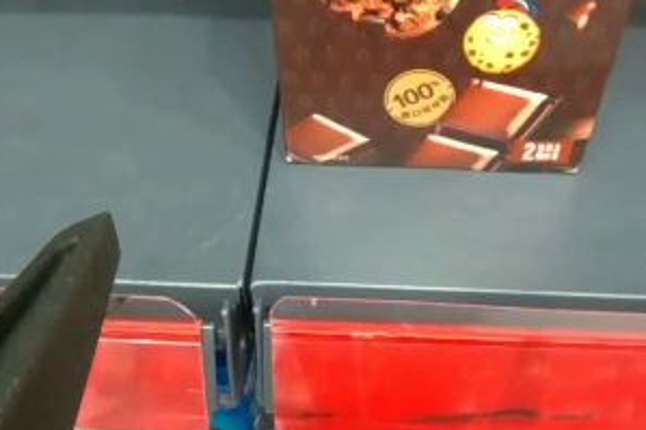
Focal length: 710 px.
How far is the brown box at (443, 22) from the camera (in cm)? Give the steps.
Actual size ≈ 9.2 cm
Edges: (275, 22), (627, 22)
Size in the image = 627 − 275 = 352 px
Distance = focal length × actual size ÷ size in the image = 710 × 9.2 ÷ 352 = 18.6 cm
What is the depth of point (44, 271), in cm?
10.0
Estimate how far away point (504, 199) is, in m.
0.212
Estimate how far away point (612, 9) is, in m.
0.181
